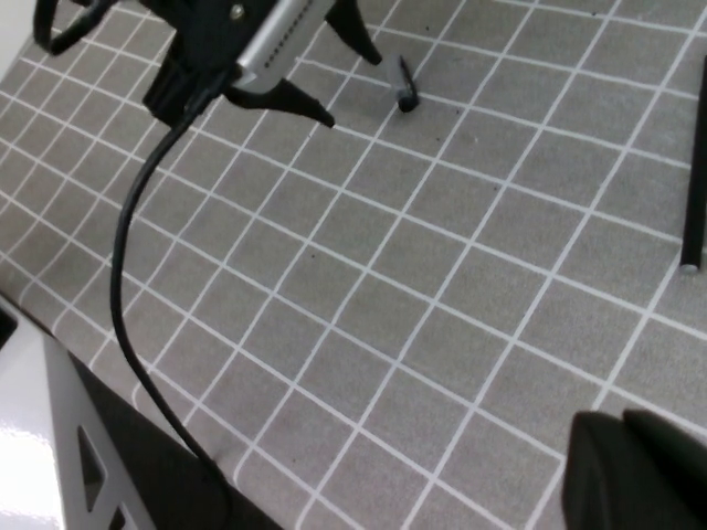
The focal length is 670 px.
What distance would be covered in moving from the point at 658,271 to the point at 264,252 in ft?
0.748

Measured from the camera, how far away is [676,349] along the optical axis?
31.4cm

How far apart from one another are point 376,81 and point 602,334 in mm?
229

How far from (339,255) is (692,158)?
0.647 ft

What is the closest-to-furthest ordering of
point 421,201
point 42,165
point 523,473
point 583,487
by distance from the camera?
point 583,487 < point 523,473 < point 421,201 < point 42,165

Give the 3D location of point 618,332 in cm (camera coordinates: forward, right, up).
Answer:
(32.6, 12.9, -2.6)

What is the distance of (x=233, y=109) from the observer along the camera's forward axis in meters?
0.495

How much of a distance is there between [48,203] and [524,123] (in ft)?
1.183

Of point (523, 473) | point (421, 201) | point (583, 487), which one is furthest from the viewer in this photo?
point (421, 201)

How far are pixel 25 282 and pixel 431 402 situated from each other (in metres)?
0.322

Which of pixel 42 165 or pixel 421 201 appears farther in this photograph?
pixel 42 165

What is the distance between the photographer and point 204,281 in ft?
1.427

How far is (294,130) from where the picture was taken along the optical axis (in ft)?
1.518

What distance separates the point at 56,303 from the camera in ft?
1.557

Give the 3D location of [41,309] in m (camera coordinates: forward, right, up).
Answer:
(0.477, -0.219, -0.021)

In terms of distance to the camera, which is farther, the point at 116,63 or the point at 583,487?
the point at 116,63

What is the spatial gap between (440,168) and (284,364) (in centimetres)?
15.0

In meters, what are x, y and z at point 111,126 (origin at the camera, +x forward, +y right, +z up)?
(0.538, -0.192, 0.122)

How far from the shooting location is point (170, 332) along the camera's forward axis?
0.427 metres

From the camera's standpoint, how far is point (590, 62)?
1.301ft

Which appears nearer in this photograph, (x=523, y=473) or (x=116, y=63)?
(x=523, y=473)

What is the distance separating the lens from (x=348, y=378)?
36.9 centimetres

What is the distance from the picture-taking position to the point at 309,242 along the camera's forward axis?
1.371ft
